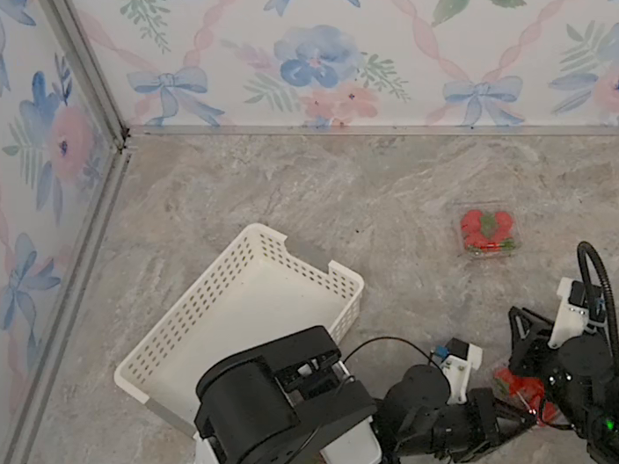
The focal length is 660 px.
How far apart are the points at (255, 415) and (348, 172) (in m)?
0.697
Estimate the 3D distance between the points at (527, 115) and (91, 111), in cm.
80.4
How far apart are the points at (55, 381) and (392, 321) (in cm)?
49.2
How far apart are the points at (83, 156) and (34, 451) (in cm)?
51.5
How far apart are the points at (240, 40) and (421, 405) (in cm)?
70.1
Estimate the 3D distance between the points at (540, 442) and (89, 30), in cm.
95.5
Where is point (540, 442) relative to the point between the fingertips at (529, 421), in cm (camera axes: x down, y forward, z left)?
3.2, 1.0, -1.6
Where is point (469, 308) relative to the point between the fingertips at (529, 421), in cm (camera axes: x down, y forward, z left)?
-12.5, 13.9, 6.4
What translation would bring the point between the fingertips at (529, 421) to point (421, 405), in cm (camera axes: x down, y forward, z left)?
-6.6, -14.4, 14.9
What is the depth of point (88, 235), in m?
1.141
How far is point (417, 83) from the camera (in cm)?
118.9
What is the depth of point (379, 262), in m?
1.058
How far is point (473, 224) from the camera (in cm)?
106.2
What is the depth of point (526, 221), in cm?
111.0
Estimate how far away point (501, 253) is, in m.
1.053
